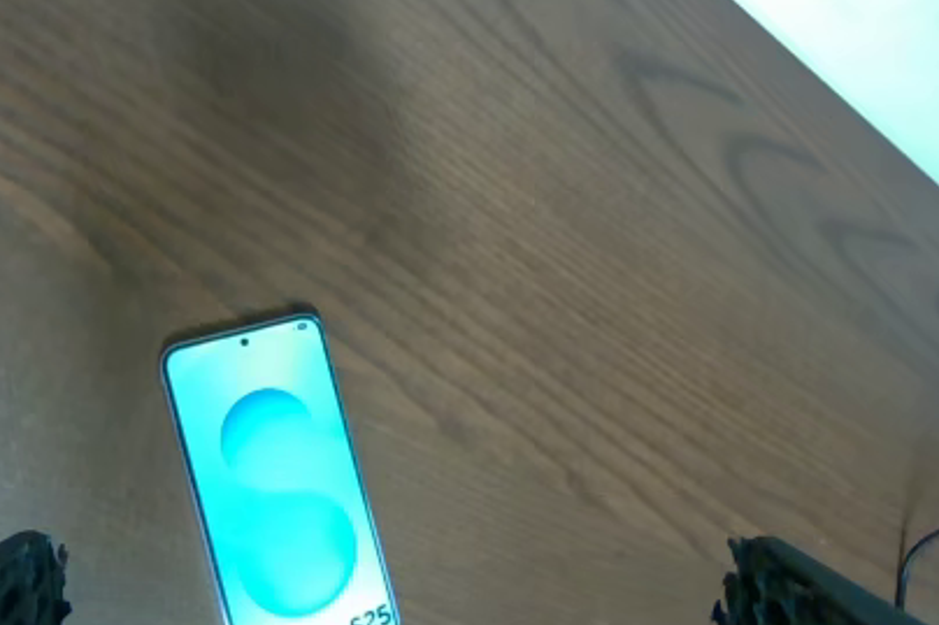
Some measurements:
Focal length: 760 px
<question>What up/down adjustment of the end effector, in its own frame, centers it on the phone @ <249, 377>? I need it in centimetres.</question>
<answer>down: 8.8cm</answer>
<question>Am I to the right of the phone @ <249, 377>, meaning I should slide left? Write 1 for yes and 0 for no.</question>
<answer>1</answer>
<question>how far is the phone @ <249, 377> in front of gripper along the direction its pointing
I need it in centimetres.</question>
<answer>19.6cm</answer>
